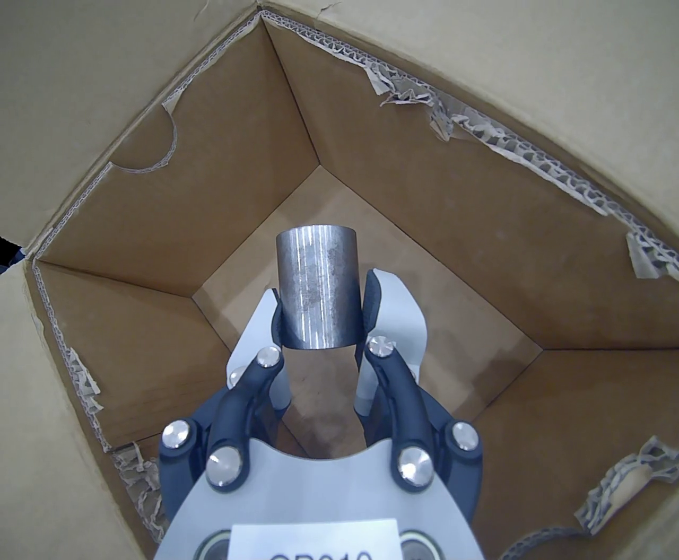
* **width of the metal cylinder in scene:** 3.5 cm
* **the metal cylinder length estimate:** 5.2 cm
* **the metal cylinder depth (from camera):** 10.9 cm
